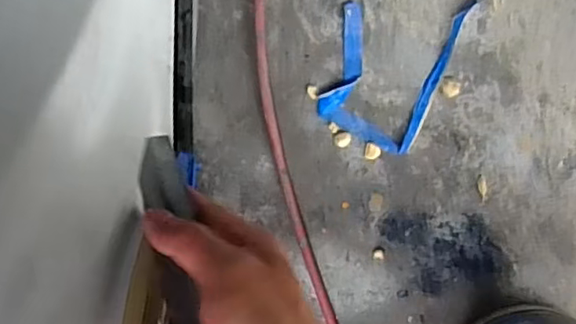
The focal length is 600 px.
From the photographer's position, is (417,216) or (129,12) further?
(417,216)

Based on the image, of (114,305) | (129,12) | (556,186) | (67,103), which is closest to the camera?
(114,305)

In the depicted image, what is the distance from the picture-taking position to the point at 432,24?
850 mm

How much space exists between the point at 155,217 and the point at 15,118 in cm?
14.4

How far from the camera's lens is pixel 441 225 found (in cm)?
85.6

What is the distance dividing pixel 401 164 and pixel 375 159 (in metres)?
0.04

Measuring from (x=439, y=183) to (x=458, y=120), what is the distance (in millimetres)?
95

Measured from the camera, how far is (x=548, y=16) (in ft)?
2.75

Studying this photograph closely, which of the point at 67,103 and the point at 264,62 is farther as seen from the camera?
the point at 264,62

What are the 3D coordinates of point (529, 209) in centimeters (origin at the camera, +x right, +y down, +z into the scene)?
(35.3, 6.9, 84.9)

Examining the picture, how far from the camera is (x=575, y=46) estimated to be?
83.7cm

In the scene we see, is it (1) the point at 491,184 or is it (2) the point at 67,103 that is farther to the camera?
(1) the point at 491,184

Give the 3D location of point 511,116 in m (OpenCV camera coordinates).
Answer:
(0.323, -0.066, 0.847)

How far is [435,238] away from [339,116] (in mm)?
225

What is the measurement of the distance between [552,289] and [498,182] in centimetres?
17.8

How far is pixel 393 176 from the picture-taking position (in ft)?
2.81

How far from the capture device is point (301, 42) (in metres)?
0.86

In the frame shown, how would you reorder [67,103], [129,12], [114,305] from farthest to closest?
[129,12] > [67,103] > [114,305]

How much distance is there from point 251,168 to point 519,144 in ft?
1.28

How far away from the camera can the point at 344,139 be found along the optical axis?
855 millimetres

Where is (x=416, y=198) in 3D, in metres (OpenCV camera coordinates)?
(0.187, 0.054, 0.856)

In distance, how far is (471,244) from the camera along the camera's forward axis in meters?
0.85

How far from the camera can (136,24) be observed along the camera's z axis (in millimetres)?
523
